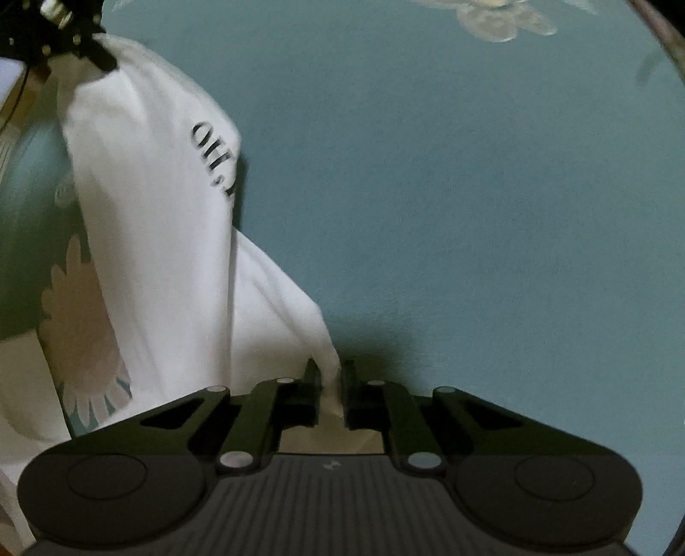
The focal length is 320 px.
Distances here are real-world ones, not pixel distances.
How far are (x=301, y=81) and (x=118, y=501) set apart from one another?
0.250 m

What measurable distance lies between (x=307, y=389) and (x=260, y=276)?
75 millimetres

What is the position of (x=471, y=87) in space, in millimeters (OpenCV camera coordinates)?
(105, -156, 184)

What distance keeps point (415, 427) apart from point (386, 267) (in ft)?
0.385

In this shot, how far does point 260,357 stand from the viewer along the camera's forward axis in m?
0.154

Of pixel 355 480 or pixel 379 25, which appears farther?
pixel 379 25

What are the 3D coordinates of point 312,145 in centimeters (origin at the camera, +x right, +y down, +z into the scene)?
(-1.2, -9.7, 18.8)

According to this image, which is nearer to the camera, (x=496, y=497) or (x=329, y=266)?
(x=496, y=497)

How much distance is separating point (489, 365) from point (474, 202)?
0.324 feet

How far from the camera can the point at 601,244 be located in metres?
0.166

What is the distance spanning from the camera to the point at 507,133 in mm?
178

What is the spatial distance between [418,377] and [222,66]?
0.278 meters

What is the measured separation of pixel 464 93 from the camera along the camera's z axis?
0.602 feet

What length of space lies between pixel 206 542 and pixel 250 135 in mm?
219

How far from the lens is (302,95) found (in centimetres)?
19.3

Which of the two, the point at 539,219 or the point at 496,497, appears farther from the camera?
the point at 539,219

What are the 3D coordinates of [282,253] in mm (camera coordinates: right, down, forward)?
(-28, -24, 182)

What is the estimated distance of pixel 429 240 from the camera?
176 millimetres

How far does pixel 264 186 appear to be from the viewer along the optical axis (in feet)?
0.615

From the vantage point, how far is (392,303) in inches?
6.90

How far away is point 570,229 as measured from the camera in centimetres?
16.9
